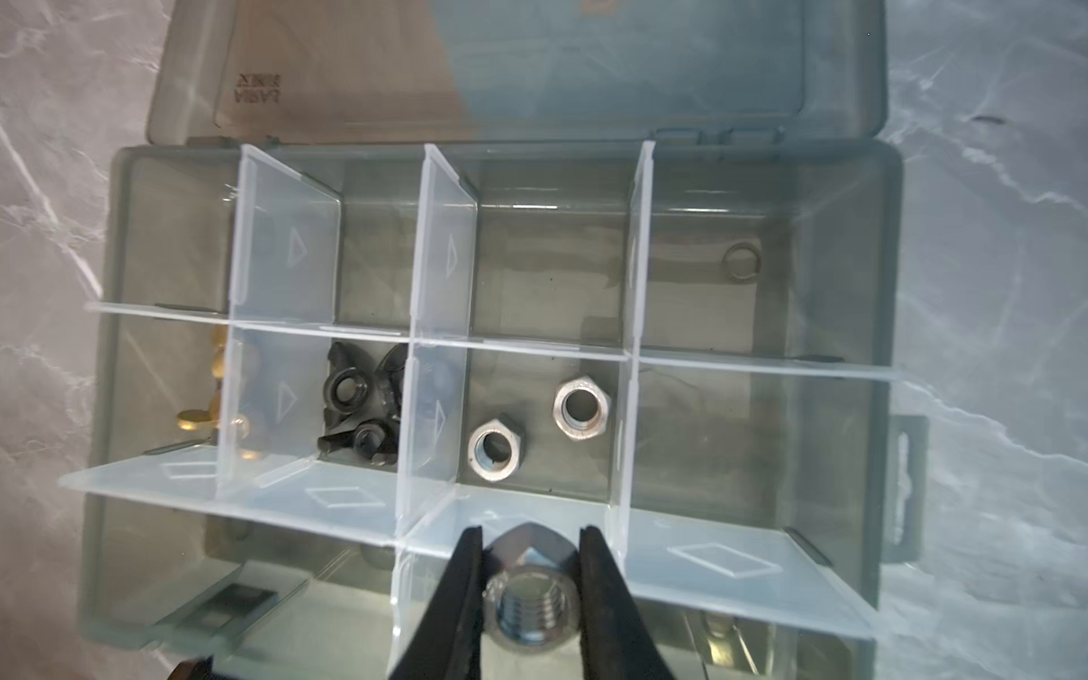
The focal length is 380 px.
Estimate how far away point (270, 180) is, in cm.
15.2
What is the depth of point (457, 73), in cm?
18.9
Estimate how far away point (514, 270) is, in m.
0.179
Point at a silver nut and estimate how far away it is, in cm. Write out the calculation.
Pixel: (489, 461)
Opposite edges: (468, 463), (522, 437)
Span in the image = sqrt((522 - 468)^2 + (463 - 437)^2) = 60 px
Physical span ≈ 2.6 cm
Depth = focal length * physical span / span in the image = 380 * 2.6 / 60 = 16.5 cm
